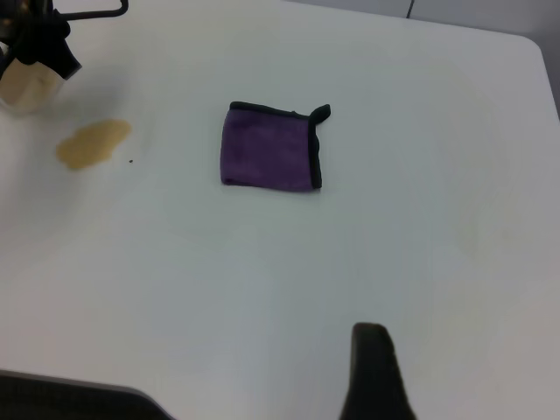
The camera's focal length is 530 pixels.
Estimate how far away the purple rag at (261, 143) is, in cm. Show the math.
Physical size ≈ 11.2 cm
Edges: (221, 140), (319, 149)
Apparent size = sqrt((319 - 221)^2 + (149 - 140)^2) = 98 px
Distance = focal length * physical size / apparent size = 530 * 11.2 / 98 = 60.6 cm
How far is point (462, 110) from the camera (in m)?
0.683
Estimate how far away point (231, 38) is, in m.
0.724
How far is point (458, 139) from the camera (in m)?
0.654
